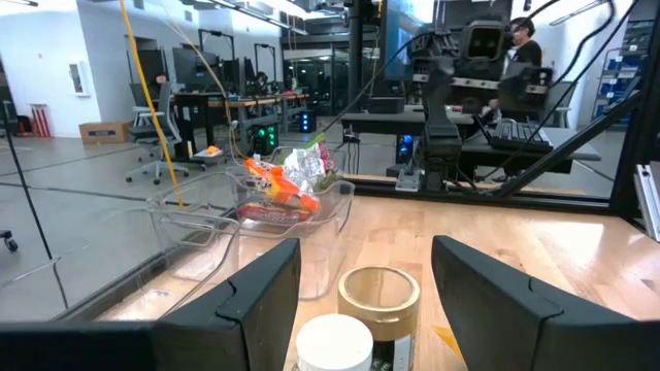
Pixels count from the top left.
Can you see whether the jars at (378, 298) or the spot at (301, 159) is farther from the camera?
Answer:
the spot at (301, 159)
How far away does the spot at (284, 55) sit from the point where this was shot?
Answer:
16.5 ft
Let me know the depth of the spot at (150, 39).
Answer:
16.9 ft
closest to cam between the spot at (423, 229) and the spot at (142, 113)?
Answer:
the spot at (423, 229)
